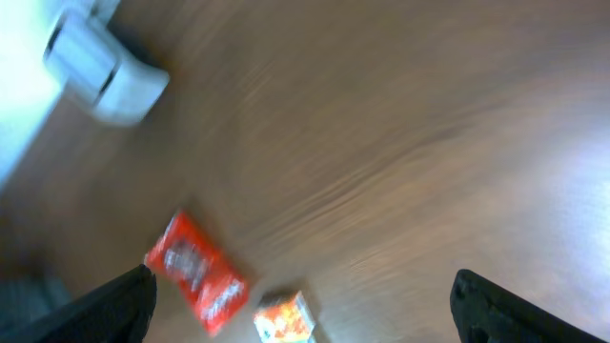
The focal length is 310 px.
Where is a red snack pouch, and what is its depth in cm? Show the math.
Pixel: (183, 257)
Opposite edges: (163, 236), (234, 314)
Apparent span = √((234 - 163)² + (314 - 236)²) = 105 px
Actual span ≈ 15.7 cm
Depth = focal length · actual span / apparent span = 310 · 15.7 / 105 = 46.4 cm
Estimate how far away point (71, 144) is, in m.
0.546
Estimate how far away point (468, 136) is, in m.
0.313
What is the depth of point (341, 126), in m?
0.359
